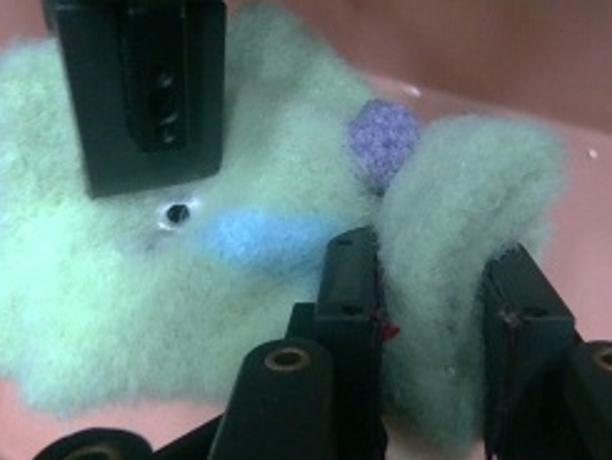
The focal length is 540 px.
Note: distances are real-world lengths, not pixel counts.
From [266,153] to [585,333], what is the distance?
3.96 inches

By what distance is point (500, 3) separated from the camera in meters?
0.122

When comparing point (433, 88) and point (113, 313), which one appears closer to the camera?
point (113, 313)

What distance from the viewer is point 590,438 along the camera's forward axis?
0.190ft

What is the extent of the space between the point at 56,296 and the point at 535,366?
75 mm

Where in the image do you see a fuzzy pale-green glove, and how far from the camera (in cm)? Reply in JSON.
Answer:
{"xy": [151, 296], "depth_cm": 8.6}

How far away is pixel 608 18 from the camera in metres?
0.110

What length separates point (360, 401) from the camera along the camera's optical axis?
0.073 m

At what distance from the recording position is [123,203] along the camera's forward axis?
9.5cm

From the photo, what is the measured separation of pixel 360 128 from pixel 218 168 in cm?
2.5

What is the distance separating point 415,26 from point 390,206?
0.249 feet

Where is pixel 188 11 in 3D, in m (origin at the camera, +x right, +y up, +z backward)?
(-0.017, 0.032, -0.083)

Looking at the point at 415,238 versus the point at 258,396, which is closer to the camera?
the point at 258,396

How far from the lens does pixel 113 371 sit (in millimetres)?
85

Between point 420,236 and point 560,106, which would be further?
point 560,106

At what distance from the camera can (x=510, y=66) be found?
0.464ft

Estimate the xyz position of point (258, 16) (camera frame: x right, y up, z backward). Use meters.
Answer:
(-0.008, 0.038, -0.100)

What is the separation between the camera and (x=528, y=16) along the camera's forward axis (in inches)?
4.80
